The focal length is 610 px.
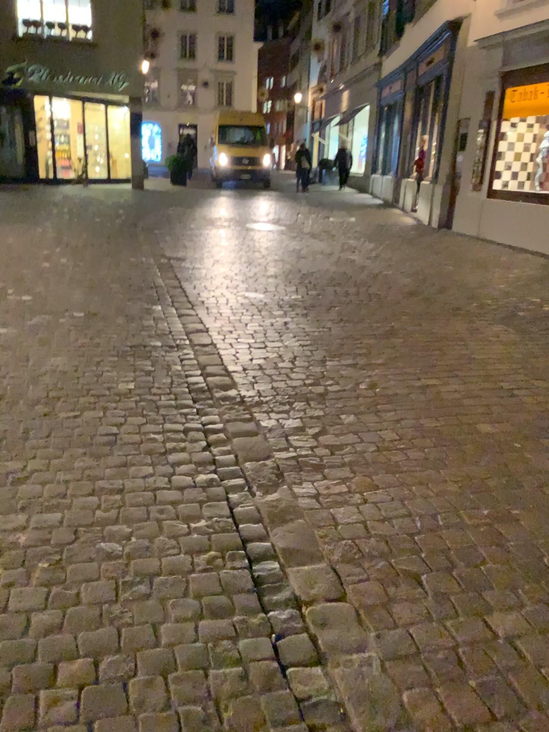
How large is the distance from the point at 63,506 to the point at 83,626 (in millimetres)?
610

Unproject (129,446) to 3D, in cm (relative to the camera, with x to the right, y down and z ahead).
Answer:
(-63, 38, 265)

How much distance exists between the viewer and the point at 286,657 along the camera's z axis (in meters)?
1.62

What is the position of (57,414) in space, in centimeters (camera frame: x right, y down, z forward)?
(-102, 27, 288)

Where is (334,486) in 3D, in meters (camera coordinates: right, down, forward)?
(0.25, 0.52, 2.45)

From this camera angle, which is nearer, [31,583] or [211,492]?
[31,583]

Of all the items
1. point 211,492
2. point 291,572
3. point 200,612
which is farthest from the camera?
point 211,492

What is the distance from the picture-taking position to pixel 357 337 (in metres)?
4.38

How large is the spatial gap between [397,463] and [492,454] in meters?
0.47

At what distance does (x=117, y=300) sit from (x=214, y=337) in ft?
3.72

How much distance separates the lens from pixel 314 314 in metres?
4.88

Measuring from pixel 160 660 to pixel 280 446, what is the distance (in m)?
1.30

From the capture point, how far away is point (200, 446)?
8.89 feet

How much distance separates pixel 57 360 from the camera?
3.57 m

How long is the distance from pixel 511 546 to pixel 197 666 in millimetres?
1175

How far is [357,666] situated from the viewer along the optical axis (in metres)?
1.60

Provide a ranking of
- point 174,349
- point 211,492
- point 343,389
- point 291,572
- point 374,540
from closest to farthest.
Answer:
point 291,572, point 374,540, point 211,492, point 343,389, point 174,349

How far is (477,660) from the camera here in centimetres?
163

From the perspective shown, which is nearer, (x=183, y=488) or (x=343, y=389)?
(x=183, y=488)

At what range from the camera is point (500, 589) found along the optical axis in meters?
1.91

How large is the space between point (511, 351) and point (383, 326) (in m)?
0.94

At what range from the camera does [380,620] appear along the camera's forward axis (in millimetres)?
1761
